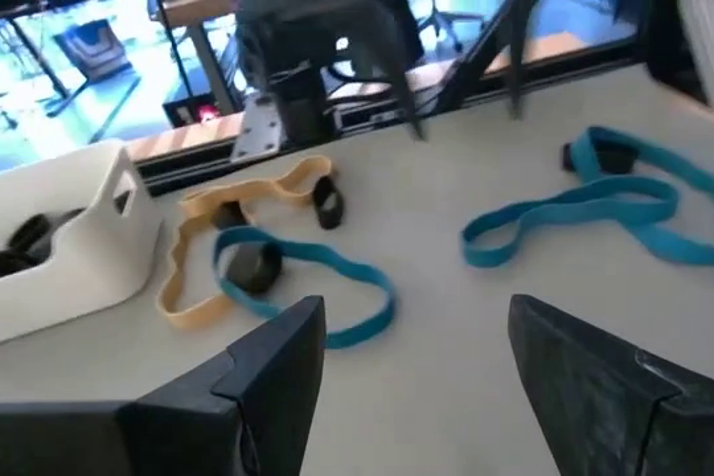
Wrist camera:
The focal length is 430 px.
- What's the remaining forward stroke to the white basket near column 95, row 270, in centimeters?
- Something like 18.4 cm.
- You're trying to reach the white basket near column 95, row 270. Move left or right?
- Hmm, left.
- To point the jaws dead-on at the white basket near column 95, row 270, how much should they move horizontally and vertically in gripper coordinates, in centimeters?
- The gripper should go 21.4 cm left and 6.8 cm down.
